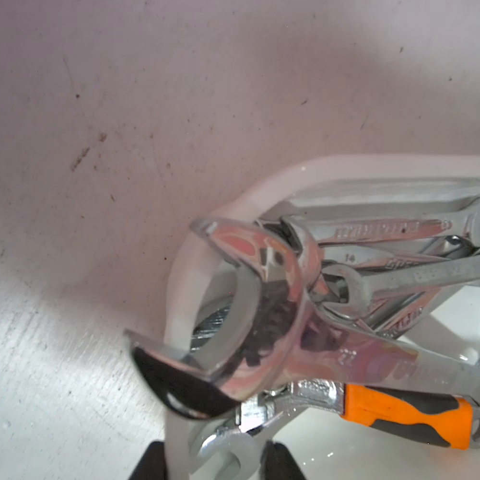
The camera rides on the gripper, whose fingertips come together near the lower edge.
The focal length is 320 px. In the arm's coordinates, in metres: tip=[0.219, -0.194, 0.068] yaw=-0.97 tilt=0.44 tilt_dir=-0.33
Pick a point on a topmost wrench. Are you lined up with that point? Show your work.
Topmost wrench: pixel (469, 223)
Where the gripper would land: (171, 370)
Offset right in the picture ≈ 0.159 m
Offset up in the picture ≈ 0.060 m
Picture right, in the arm's axes = (cos(yaw), sin(yaw)) = (cos(-0.97), sin(-0.97)) = (0.565, -0.825)
Picture up, in the arm's axes = (-sin(yaw), cos(yaw)) = (0.825, 0.565)
Move = offset right × picture right + offset up × picture up = 0.159 × (0.565, -0.825) + 0.060 × (0.825, 0.565) = (0.139, -0.097) m
Target = tip + move = (0.219, -0.194) + (0.139, -0.097) = (0.358, -0.291) m
Length of the move = √(0.139² + (-0.097)²) = 0.169 m
Lined up (within 0.02 m)? 0.169 ≥ 0.02, so no
